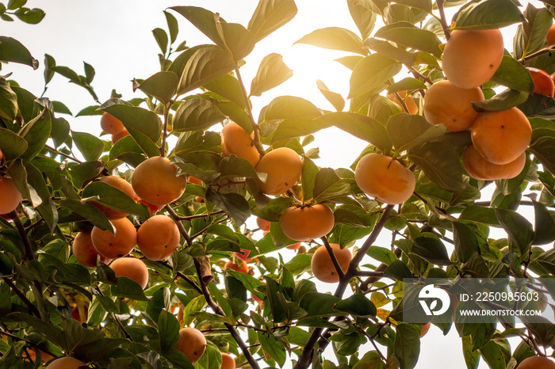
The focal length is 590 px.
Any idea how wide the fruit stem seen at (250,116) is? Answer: 0.5 centimeters.
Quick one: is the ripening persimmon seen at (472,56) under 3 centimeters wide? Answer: No.
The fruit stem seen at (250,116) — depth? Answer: 73.2 centimeters.
